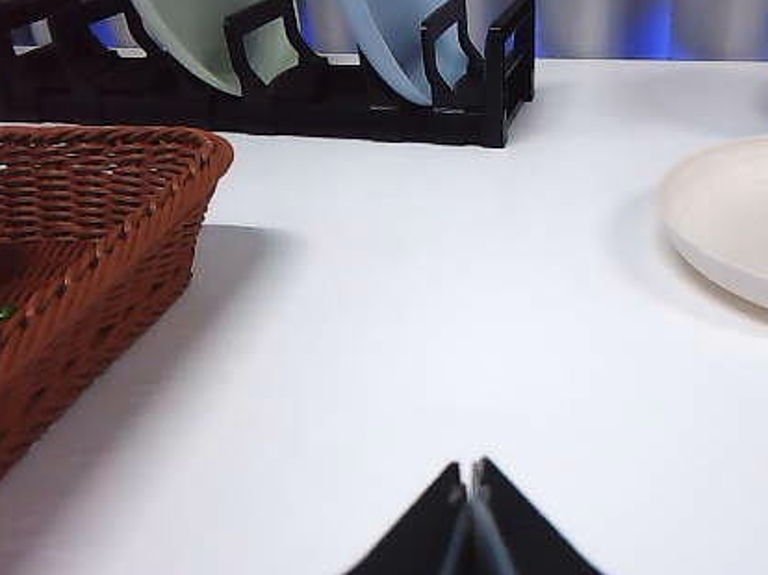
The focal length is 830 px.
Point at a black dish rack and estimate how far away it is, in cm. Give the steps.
Pixel: (71, 82)
Endpoints: (253, 133), (255, 5)
Span in pixels = √((255 - 253)² + (133 - 5)²) = 128 px
Real span ≈ 9.1 cm
Distance from the camera = focal length × real span / span in pixels = 830 × 9.1 / 128 = 59.0 cm
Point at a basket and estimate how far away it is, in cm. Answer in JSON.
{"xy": [99, 204], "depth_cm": 41.4}
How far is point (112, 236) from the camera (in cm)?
30.9
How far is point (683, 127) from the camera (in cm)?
58.2
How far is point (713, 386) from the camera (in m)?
0.33
